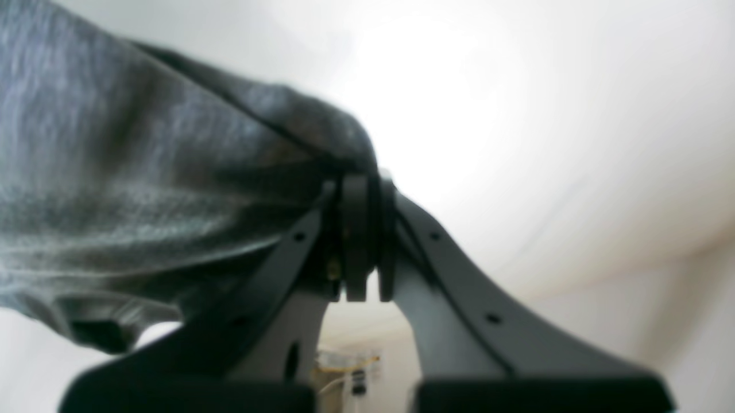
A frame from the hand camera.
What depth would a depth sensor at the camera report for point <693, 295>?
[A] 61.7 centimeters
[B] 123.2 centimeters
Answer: B
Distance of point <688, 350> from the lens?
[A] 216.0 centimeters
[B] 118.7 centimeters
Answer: B
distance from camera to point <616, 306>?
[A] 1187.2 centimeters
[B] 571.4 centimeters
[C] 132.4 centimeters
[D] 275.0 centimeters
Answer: C
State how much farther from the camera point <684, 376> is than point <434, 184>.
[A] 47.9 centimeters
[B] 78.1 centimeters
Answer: A
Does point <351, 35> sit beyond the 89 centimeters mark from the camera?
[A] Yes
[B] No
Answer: B
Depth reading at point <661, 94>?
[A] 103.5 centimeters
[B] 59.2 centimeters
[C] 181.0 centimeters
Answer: B
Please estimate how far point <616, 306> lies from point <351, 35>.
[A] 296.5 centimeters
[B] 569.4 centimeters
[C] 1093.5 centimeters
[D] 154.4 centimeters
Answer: D
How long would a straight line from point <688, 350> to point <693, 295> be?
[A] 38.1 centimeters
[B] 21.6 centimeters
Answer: B
